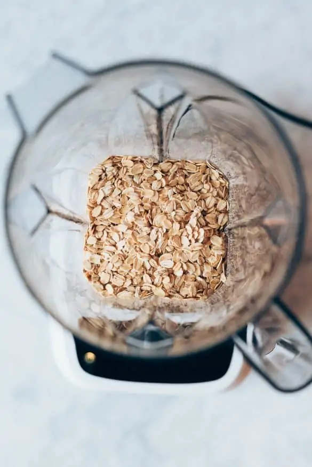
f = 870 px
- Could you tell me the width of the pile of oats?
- 102 millimetres
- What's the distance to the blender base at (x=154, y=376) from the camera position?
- 655 millimetres
